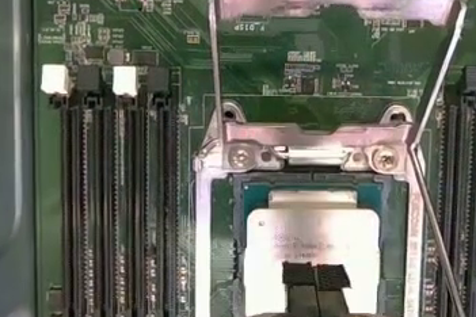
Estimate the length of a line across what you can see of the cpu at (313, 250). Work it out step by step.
True size: about 4.4 cm
Endpoints: (243, 253), (379, 249)
Size in pixels = sqrt((379 - 243)^2 + (253 - 249)^2) = 136 px
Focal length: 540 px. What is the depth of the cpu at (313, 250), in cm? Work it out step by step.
Distance = focal length * true size / size in pixels = 540 * 4.4 / 136 = 17.5 cm
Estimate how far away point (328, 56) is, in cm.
17.9
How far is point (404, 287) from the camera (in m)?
0.183
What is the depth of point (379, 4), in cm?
17.3
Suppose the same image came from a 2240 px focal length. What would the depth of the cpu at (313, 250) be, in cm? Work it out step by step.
Distance = focal length * true size / size in pixels = 2240 * 4.4 / 136 = 72.5 cm
